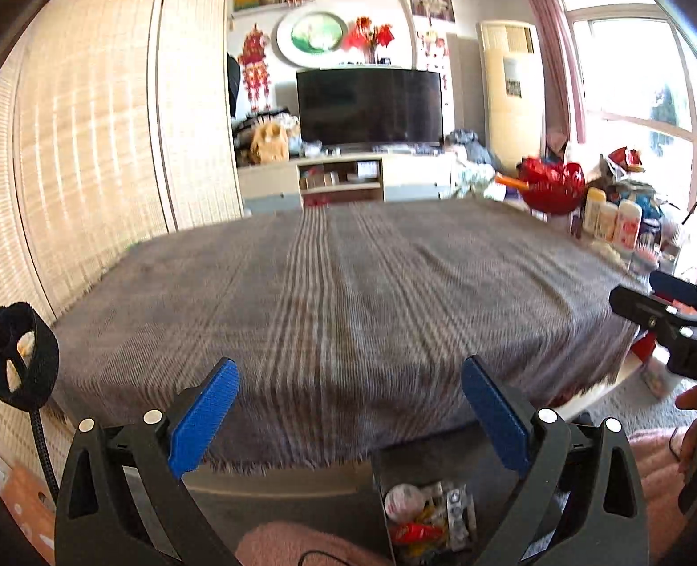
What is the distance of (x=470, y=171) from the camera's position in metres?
1.61

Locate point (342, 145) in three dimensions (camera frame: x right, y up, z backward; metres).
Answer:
(-0.045, 0.987, -1.795)

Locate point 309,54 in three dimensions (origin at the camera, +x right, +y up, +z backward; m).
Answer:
(-0.304, 1.722, -1.521)

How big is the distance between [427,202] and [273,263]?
424mm

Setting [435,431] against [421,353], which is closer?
[421,353]

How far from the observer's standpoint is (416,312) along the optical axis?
25.2 cm

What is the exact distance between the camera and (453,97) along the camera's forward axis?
1.75 meters

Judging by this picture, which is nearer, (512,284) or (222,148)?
(512,284)

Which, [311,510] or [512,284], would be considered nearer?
[512,284]

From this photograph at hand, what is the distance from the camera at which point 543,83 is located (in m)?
1.18

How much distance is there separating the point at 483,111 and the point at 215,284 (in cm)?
244.8

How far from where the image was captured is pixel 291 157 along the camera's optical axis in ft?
5.17

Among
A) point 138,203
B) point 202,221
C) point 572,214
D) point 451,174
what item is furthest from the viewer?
point 451,174

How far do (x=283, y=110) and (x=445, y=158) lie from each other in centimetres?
113.6

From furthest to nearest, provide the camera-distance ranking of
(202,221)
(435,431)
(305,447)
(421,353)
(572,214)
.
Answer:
(202,221), (572,214), (435,431), (305,447), (421,353)

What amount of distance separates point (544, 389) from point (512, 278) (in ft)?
0.51

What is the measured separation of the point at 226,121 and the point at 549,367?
4.287 feet

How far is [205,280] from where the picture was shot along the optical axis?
1.132 ft

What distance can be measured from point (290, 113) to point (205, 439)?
205.5 cm

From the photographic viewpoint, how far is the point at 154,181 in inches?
24.48

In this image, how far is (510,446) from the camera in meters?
0.06

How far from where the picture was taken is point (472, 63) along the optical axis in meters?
1.58

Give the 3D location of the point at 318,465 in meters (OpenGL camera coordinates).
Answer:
(-0.034, -0.206, -0.260)
